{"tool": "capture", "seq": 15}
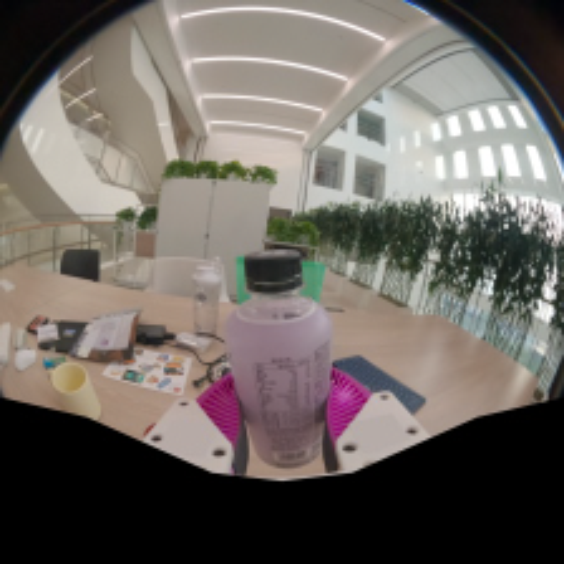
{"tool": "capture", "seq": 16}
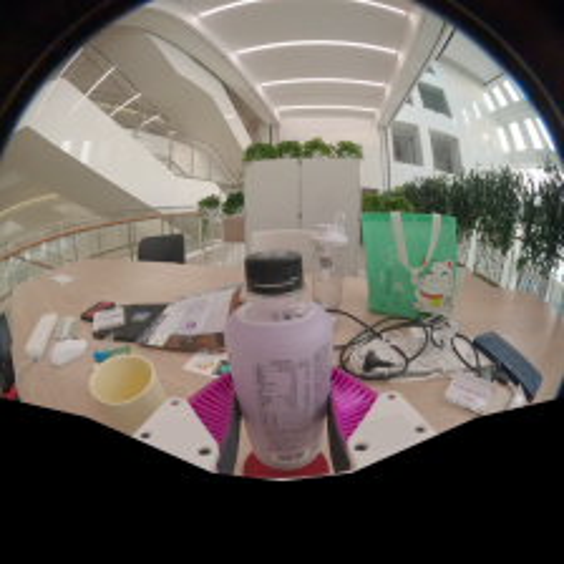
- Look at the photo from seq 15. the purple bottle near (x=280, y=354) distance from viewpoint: 0.09 m.
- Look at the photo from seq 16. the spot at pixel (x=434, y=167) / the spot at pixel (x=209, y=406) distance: 7.22 m.
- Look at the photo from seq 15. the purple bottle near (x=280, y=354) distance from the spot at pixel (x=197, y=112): 6.81 m.
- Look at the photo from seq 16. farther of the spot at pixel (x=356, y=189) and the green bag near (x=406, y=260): The spot at pixel (x=356, y=189).
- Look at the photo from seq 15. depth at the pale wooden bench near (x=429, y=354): 0.66 m.
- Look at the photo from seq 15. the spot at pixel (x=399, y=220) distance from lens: 2.79 m.
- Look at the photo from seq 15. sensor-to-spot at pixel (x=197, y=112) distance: 4.37 m.
